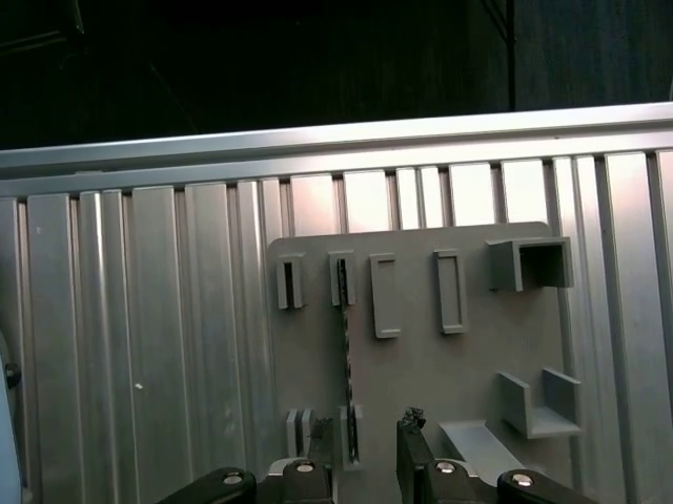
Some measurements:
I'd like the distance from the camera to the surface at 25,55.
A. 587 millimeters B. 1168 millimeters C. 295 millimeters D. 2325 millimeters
B
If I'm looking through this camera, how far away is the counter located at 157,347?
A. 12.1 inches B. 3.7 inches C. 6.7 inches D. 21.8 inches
A
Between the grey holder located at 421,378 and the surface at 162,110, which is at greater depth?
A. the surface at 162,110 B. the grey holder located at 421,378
A
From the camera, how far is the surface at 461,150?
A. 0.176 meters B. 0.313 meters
B
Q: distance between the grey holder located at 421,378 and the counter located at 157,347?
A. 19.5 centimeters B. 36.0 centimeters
A
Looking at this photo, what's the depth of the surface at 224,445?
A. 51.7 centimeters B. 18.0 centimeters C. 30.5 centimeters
C
